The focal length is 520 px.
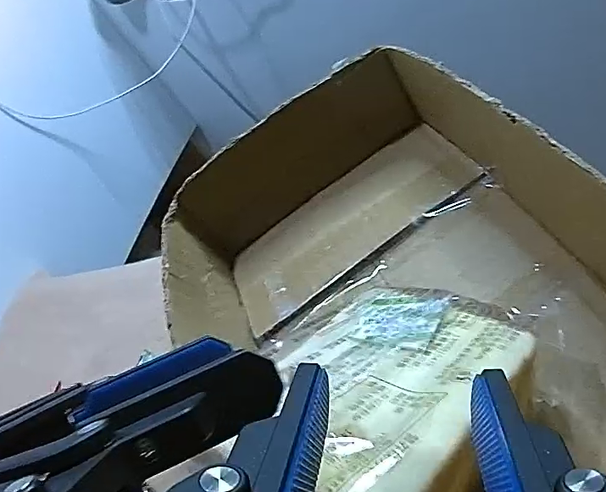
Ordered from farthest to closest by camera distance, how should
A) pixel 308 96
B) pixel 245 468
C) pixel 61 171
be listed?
pixel 61 171 → pixel 308 96 → pixel 245 468

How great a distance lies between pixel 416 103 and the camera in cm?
30.9

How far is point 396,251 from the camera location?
268 mm

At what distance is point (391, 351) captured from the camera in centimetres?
16.5

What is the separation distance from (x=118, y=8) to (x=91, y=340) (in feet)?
1.773

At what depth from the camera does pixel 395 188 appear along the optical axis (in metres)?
0.294

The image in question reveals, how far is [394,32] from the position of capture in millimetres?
617

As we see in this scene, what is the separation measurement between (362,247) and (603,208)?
0.462ft

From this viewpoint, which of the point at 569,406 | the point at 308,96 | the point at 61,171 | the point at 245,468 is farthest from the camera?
the point at 61,171

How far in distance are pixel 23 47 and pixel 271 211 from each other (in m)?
0.512

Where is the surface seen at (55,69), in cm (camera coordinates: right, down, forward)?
(-35.3, -24.1, 64.1)

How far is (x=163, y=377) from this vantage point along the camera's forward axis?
165 millimetres

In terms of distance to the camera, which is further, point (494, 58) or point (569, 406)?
point (494, 58)

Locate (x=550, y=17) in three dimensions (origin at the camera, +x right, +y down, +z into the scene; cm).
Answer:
(28.2, -27.4, 52.3)

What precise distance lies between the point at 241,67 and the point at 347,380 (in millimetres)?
663

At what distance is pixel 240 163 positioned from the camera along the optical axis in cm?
31.1

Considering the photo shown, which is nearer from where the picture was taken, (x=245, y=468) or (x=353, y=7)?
(x=245, y=468)

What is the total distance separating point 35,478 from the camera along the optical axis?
0.084 meters

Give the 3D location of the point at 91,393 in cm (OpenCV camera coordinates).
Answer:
(-7.4, 4.9, 16.3)

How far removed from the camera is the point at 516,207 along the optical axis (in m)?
0.242

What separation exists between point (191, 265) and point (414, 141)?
0.500 ft

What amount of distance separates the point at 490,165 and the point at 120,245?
59.3cm
